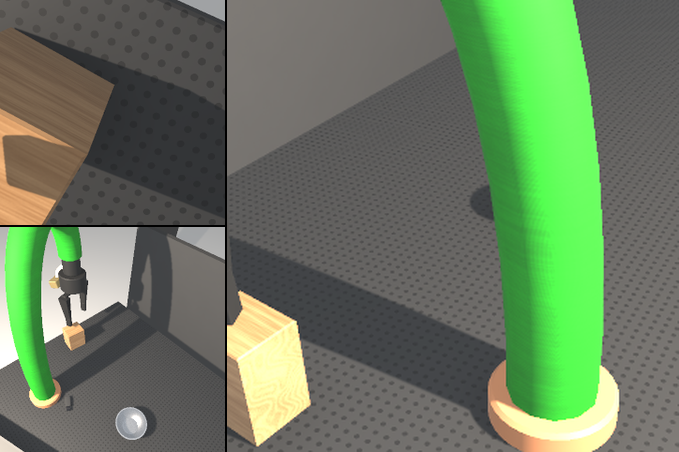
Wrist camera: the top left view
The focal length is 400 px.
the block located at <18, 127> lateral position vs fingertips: 2.8 centimeters left
